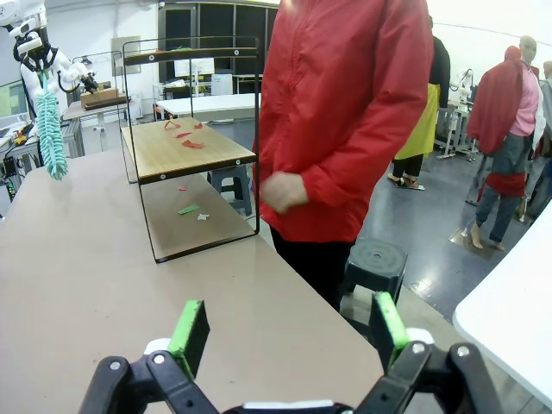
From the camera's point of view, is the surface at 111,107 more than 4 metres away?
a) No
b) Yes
a)
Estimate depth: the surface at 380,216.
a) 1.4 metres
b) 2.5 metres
b)
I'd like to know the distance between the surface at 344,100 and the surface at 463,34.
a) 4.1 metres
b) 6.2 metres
b)
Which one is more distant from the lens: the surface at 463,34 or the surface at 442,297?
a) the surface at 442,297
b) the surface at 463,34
b)
